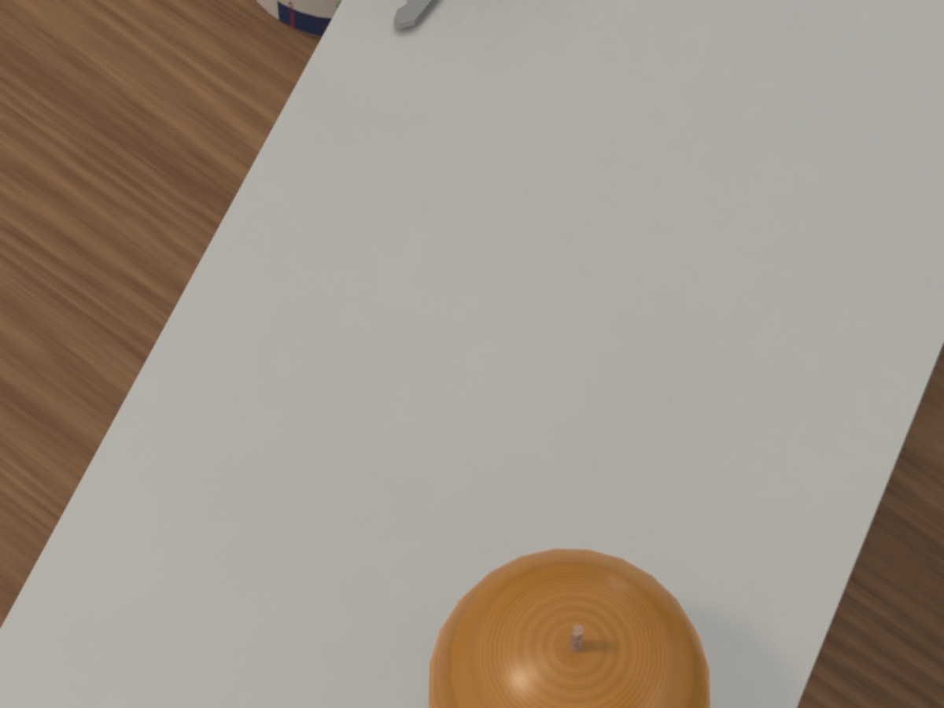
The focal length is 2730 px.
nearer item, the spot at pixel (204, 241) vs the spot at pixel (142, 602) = The spot at pixel (142, 602)
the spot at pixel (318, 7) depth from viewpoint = 0.91 m
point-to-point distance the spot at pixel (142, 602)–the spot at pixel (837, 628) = 0.30 m
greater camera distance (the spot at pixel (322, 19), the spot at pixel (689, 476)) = The spot at pixel (322, 19)
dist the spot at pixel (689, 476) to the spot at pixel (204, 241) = 0.31 m
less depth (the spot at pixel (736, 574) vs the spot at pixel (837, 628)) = The spot at pixel (736, 574)
